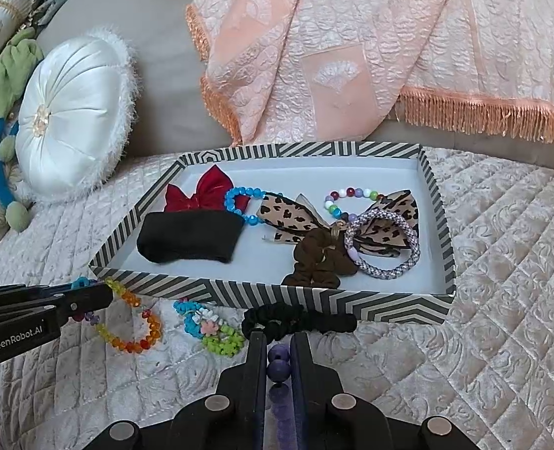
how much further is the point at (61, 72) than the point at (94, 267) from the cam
The point at (61, 72) sits 18.1 cm further back.
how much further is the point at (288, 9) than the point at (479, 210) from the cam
The point at (288, 9) sits 9.6 cm further back.
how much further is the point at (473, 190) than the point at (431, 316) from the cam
The point at (473, 190) sits 11.9 cm further back.
